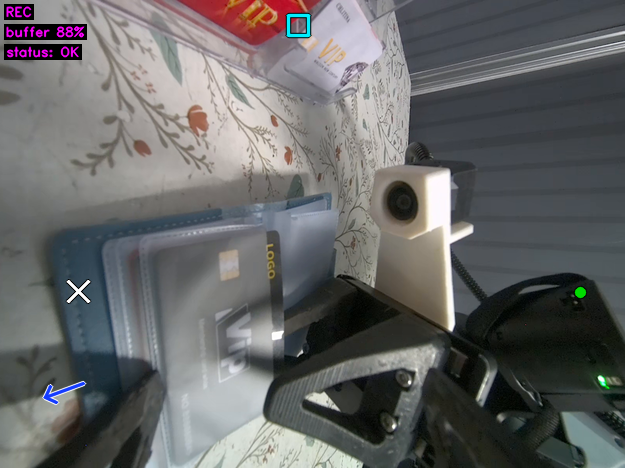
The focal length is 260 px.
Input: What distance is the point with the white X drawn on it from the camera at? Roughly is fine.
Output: 7 cm
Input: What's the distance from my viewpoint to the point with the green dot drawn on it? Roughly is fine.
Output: 17 cm
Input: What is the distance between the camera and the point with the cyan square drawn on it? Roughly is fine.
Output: 13 cm
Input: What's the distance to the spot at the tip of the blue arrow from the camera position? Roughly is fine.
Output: 7 cm
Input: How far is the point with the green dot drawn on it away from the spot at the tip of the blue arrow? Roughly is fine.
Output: 26 cm
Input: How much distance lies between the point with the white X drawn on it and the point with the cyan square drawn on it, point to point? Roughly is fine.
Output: 14 cm
